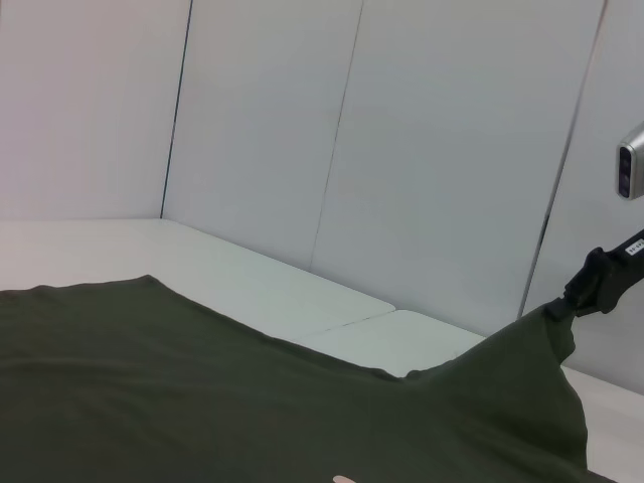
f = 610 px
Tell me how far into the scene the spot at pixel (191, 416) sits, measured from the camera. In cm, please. Approx. 52.3 centimetres
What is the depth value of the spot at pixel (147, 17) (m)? Approx. 1.114 metres
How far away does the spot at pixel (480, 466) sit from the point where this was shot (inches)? Approx. 20.9 inches
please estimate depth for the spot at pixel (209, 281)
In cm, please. Approx. 92.2 centimetres
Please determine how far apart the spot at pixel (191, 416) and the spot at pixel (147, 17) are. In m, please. Approx. 0.835 metres
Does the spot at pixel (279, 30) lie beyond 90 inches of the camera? No
